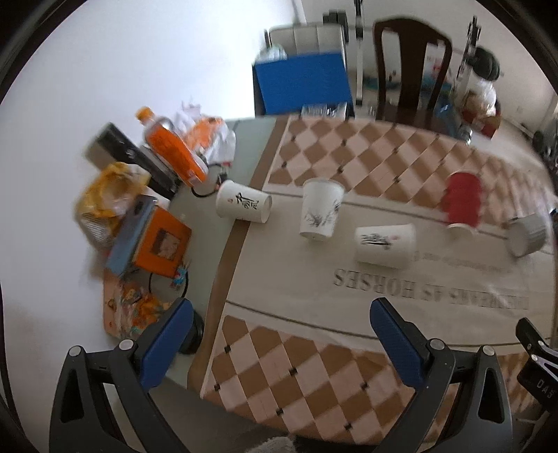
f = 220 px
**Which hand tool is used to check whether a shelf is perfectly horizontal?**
A spirit level.

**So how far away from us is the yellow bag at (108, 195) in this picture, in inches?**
12.8 inches.

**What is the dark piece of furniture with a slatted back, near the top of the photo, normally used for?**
It is normally used for sitting.

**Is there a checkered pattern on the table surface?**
Yes, a checkered pattern is visible on the table surface.

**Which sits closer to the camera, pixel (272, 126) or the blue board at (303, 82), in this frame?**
Pixel (272, 126).

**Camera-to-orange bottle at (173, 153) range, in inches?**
15.2 inches.

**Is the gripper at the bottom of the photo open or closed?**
It is open.

